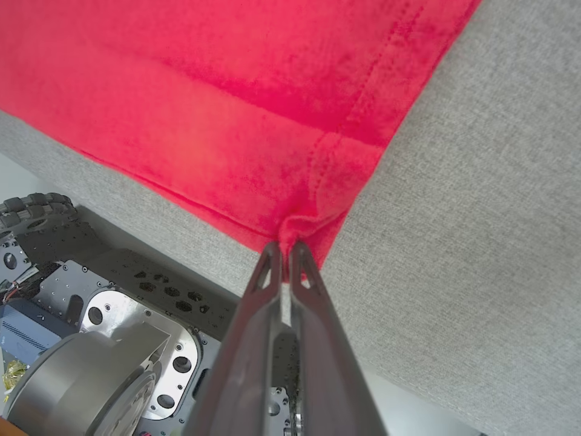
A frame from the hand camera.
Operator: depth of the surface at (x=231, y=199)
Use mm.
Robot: 132mm
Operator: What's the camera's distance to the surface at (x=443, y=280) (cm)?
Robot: 13.3cm
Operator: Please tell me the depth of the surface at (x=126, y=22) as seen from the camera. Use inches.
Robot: 4.6in
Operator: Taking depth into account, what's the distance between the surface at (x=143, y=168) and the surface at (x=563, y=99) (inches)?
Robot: 6.9in
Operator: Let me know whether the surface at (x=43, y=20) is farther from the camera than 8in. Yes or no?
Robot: no
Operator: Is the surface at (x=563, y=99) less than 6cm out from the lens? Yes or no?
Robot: no
